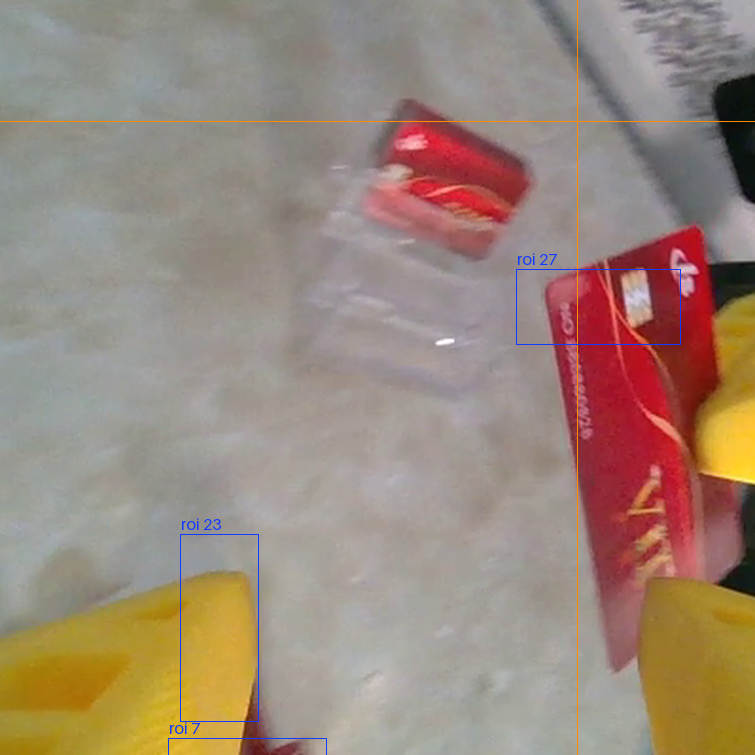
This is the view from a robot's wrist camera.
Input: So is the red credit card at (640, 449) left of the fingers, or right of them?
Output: Right.
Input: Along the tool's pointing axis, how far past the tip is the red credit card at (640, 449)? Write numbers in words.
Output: Six centimetres.
